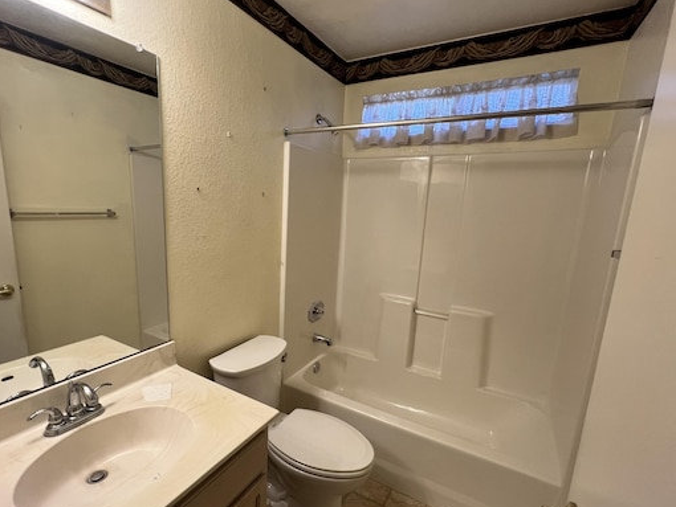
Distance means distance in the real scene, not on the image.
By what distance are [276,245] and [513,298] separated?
1442mm

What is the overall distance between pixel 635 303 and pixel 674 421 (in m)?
0.21

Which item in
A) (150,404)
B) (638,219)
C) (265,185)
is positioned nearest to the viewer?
(638,219)

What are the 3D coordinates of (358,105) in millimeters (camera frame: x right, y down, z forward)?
(121, -1005, 2416)

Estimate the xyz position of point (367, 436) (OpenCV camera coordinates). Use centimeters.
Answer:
(15, 100, 181)

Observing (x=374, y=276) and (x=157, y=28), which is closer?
(x=157, y=28)

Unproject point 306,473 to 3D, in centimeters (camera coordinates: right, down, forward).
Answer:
(-13, 89, 131)

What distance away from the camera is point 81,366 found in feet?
3.32

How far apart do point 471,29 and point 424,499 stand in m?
2.50

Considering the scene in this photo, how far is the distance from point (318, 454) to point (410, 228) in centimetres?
149

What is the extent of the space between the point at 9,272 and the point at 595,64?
262cm

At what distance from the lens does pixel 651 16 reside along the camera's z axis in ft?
5.04

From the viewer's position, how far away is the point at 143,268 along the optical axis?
121cm

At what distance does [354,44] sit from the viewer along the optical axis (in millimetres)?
2112

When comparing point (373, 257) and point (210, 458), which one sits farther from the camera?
point (373, 257)

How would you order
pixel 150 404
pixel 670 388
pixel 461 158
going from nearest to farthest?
pixel 670 388 → pixel 150 404 → pixel 461 158

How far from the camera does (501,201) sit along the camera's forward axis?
83.7 inches

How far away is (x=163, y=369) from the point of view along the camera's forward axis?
4.04 ft

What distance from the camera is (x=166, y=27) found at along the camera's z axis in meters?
1.18

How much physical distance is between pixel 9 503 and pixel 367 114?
2.45 meters

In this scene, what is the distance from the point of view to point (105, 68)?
1.05m

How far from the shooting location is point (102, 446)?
910 mm

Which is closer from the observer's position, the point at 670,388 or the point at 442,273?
the point at 670,388
